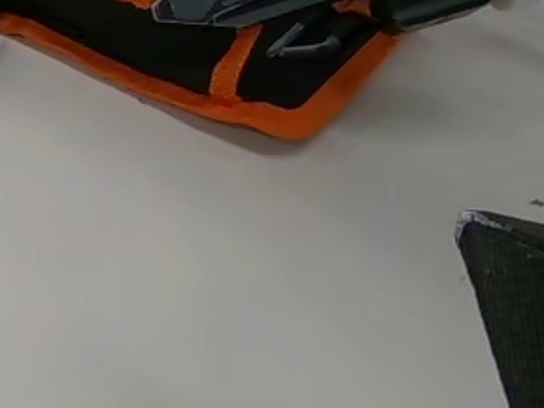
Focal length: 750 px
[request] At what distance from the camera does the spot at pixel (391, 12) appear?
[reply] ~242 millimetres
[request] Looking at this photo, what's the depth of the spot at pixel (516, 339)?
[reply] ~96 millimetres
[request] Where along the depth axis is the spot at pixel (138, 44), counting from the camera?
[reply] ~265 millimetres
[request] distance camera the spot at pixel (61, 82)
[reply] ~267 millimetres
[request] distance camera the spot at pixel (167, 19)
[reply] ~251 millimetres
